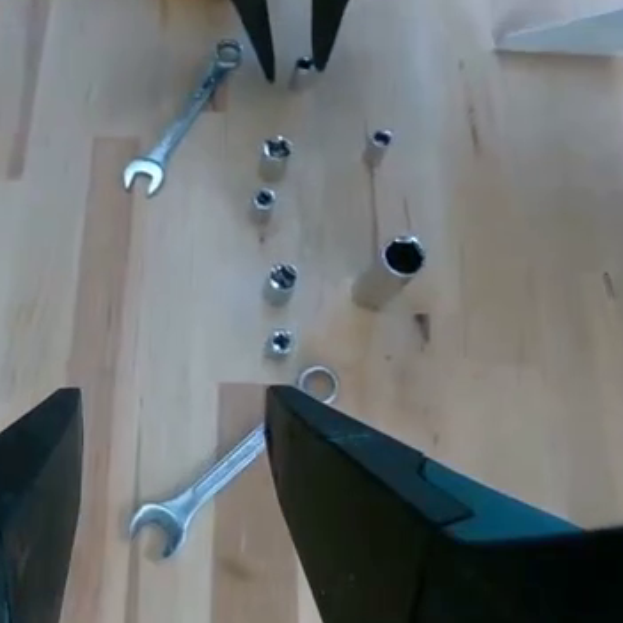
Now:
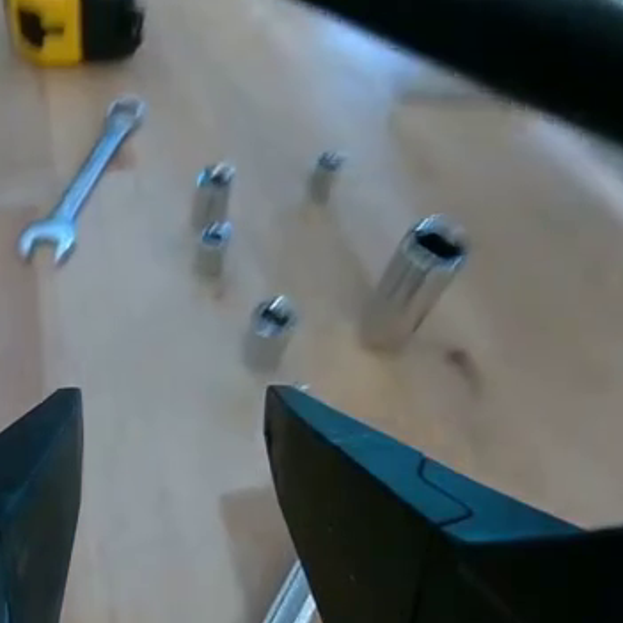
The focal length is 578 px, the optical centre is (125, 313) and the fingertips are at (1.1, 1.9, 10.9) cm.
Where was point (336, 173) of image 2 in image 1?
[386, 146]
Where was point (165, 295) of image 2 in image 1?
[224, 234]
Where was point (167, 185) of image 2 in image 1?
[246, 134]
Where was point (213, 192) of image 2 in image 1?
[274, 159]
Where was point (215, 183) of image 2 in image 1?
[277, 152]
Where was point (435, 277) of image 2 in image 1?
[399, 279]
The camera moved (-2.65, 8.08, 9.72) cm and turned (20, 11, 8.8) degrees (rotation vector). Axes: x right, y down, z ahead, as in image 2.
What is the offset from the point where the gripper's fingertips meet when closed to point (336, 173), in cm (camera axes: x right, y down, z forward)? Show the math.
Match in image 1: (386, 146)
Lens distortion: small
Without the rotation = (386, 146) rotated by (-20, -11, -8.8) degrees = (242, 330)
Shift in y = 330 - 173 = 157 px
Pixels from centre = 330 - 313 = 17 px
Depth = (focal length * move down - pixels from centre * move ahead) / shift = (578 * 8.08 - 17 * 9.72) / 157 = (4670.24 - 165.24) / 157 = 4505 / 157 = 28.7 cm
Right of the camera = (x - centre x) * depth / focal length = (336 - 125) * 28.7 / 578 = 10.5 cm
Down from the camera = (y - centre y) * depth / focal length = (173 - 313) * 28.7 / 578 = -7.0 cm
From the fingertips = (right, down, depth) - fingertips = (10.5, -7.0, 28.7) - (1.1, 1.9, 10.9) = (9.4, -8.9, 17.8) cm
Would the fingertips close on that exact spot? no
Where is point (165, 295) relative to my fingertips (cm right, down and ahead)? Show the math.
Match in image 1: (224, 234)
Lens distortion: small
Without the rotation = (224, 234) rotated by (-20, -11, -8.8) degrees = (114, 432)
Shift in y = 432 - 295 = 137 px
Pixels from centre = 432 - 313 = 119 px
Depth = (focal length * move down - pixels from centre * move ahead) / shift = (578 * 8.08 - 119 * 9.72) / 137 = (4670.24 - 1156.68) / 137 = 3513.56 / 137 = 25.6 cm
Right of the camera = (x - centre x) * depth / focal length = (165 - 125) * 25.6 / 578 = 1.8 cm
Down from the camera = (y - centre y) * depth / focal length = (295 - 313) * 25.6 / 578 = -0.8 cm
From the fingertips = (right, down, depth) - fingertips = (1.8, -0.8, 25.6) - (1.1, 1.9, 10.9) = (0.7, -2.7, 14.7) cm
Would the fingertips close on that exact spot? no
